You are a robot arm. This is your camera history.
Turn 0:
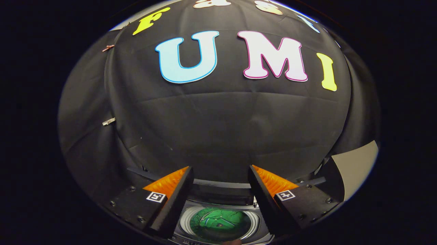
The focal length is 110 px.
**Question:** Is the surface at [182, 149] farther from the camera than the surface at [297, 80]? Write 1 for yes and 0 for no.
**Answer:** 1

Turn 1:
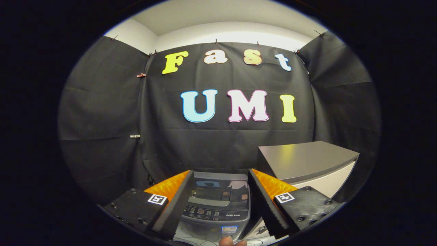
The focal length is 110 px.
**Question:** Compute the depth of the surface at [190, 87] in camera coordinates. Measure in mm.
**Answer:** It's roughly 919 mm from the lens.

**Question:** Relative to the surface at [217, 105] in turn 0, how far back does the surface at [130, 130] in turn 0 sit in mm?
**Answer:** Around 86 mm, I think.

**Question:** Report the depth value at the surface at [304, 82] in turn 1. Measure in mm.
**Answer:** Depth: 852 mm.

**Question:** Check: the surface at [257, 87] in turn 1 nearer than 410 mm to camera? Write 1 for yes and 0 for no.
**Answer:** 0

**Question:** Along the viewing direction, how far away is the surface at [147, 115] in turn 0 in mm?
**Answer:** 528 mm or so.

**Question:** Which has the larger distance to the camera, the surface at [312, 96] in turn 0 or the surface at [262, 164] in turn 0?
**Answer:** It's the surface at [262, 164] in turn 0.

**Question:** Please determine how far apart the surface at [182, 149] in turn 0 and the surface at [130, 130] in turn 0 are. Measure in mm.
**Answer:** Best guess: 426 mm.

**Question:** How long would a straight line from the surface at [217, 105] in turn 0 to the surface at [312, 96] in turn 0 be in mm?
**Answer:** roughly 526 mm

